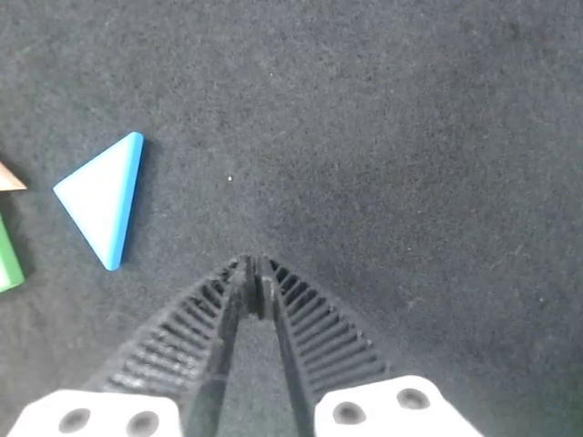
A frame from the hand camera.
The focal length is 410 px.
(1) Tell me the distance from the viewpoint to point (296, 265).
1. 0.07 metres
2. 0.03 metres
3. 0.14 metres
4. 0.01 metres
Solution: 3
(2) How far is point (397, 106) from me, looking through this camera?
1. 0.33 metres
2. 0.14 metres
3. 0.21 metres
4. 0.09 metres
Solution: 2
(3) what's the real distance point (189, 112) to point (431, 283)
1. 0.05 metres
2. 0.10 metres
Solution: 2
(4) Give me the range from the camera to point (511, 124).
1. 0.14 metres
2. 0.06 metres
Solution: 1
(5) How far is point (204, 19) from me, looking through this camera?
1. 0.08 metres
2. 0.15 metres
Solution: 2
(6) Depth of point (142, 79) from the viewer?
1. 0.23 metres
2. 0.15 metres
Solution: 2
